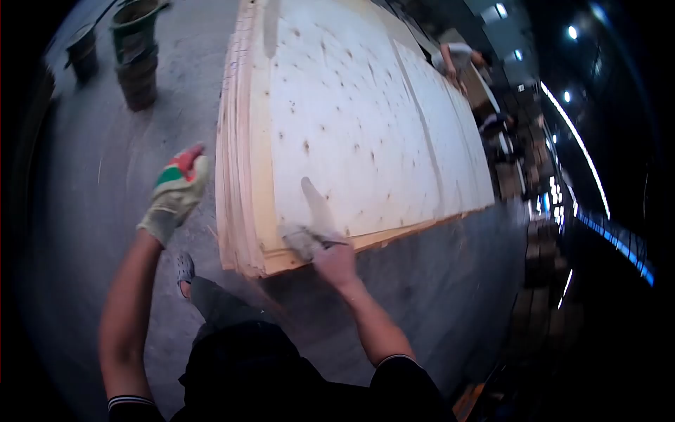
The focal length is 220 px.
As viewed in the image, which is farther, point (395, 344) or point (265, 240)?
point (265, 240)

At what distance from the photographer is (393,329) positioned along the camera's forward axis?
354 millimetres

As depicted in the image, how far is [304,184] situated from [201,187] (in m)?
0.264

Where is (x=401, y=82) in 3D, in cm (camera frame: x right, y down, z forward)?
(35.5, -67.0, 94.1)

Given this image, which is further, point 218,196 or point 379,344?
point 218,196

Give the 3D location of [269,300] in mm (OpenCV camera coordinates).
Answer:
(-400, 569, 1246)

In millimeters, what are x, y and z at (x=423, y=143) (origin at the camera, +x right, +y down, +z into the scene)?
(438, -328, 946)

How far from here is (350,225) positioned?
603mm

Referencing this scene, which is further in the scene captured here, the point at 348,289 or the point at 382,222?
the point at 382,222

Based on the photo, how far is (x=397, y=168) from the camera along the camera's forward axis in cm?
77.7

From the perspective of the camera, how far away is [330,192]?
0.579 meters

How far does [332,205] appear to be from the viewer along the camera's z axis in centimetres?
57.4

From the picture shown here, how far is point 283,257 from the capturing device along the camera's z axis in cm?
47.8

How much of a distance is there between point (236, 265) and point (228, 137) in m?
0.481

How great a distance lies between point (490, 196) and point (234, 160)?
2.200 meters

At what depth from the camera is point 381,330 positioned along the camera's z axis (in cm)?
35.1

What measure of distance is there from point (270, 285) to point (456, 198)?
4.060 ft

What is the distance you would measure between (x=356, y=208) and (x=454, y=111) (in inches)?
56.65

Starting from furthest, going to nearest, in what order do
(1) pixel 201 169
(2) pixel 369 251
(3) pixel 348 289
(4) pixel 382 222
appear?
(2) pixel 369 251
(4) pixel 382 222
(3) pixel 348 289
(1) pixel 201 169

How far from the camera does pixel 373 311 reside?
36.9 cm

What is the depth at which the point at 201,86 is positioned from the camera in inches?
46.30

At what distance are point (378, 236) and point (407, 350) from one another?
0.372 metres

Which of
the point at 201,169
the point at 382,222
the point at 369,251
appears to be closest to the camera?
the point at 201,169
